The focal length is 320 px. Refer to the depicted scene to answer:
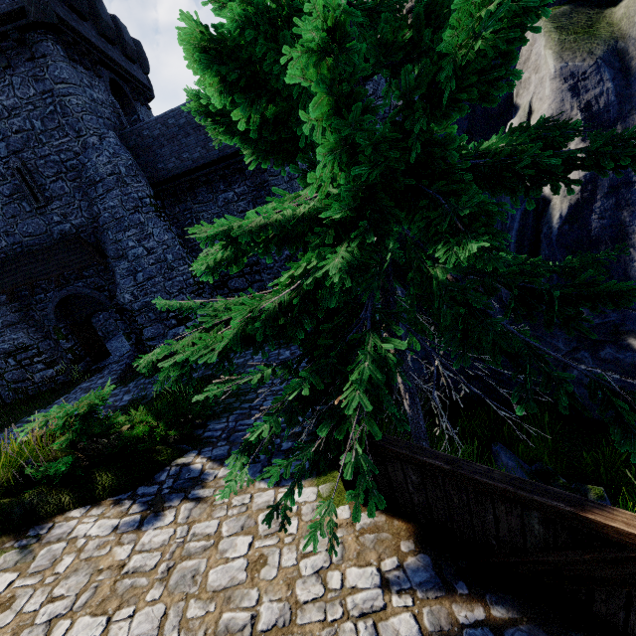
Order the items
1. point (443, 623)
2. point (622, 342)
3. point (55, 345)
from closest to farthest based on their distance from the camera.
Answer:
point (443, 623) < point (622, 342) < point (55, 345)

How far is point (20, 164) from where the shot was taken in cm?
1386

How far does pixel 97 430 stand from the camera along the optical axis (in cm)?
575

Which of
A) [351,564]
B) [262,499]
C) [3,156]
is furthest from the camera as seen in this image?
[3,156]

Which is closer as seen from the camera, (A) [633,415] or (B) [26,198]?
(A) [633,415]

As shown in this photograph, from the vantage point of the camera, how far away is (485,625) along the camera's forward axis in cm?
284

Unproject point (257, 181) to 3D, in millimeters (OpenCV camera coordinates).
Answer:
(-3015, -6852, 15945)

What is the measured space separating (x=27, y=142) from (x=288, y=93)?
17.2 meters

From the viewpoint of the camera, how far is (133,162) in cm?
1479

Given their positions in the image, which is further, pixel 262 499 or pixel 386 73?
pixel 262 499

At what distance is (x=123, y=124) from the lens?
53.8 ft

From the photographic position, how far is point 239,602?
10.7 feet

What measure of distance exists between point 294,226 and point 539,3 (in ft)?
6.27

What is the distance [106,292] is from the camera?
16.2m

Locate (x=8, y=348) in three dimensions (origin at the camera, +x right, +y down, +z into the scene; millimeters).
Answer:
(-15347, 1503, 15766)

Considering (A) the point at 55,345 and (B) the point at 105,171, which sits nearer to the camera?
(B) the point at 105,171

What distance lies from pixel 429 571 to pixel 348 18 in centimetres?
458

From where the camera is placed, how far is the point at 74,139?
45.3 ft

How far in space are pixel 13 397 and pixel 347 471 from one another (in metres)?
21.4

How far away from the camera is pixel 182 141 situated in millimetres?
15320

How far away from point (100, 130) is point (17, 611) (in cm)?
1700

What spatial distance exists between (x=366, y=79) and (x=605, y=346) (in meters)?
8.52

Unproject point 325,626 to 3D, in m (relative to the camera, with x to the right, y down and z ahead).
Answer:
(0.07, 2.87, 2.96)
